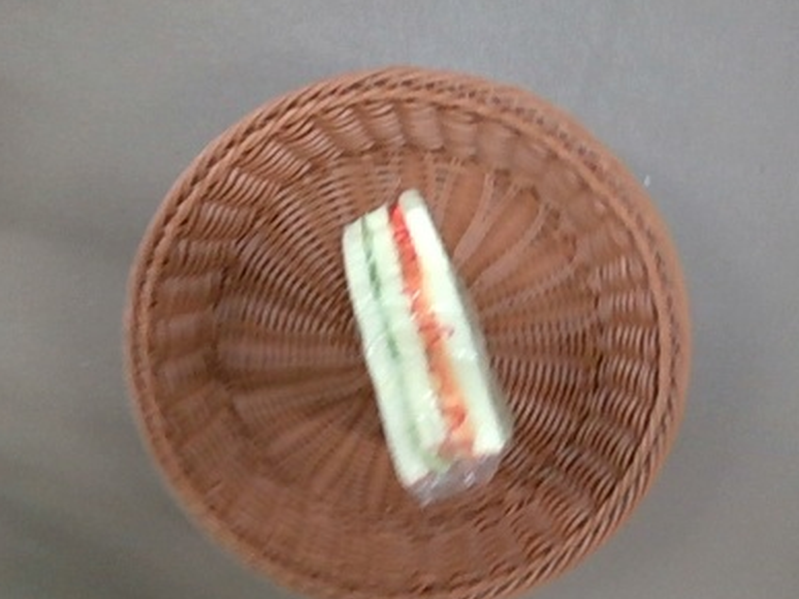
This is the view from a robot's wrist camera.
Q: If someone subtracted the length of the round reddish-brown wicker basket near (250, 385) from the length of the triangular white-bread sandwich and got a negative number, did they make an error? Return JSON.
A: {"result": "no"}
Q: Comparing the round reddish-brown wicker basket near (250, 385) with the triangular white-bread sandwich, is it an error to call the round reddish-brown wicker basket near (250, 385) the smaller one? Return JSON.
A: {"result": "yes"}
